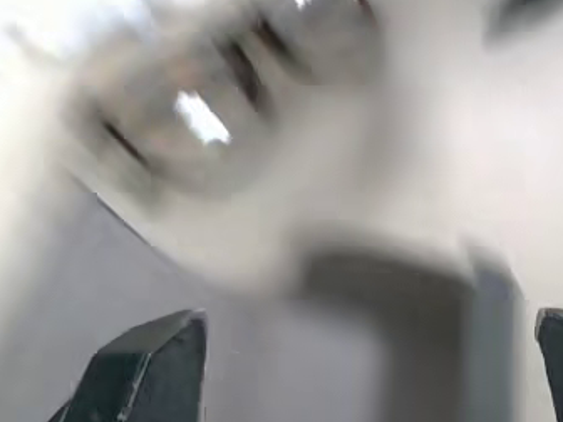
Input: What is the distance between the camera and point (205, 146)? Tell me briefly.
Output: About 21.7 centimetres.
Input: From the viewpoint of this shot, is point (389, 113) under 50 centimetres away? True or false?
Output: true
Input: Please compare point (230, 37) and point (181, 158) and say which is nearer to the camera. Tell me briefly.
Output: It's point (181, 158).
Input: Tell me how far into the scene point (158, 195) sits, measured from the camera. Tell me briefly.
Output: About 20.4 centimetres from the camera.
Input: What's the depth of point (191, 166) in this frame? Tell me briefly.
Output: 21.2 centimetres from the camera.
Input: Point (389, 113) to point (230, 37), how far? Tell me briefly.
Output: The distance is about 6.8 centimetres.
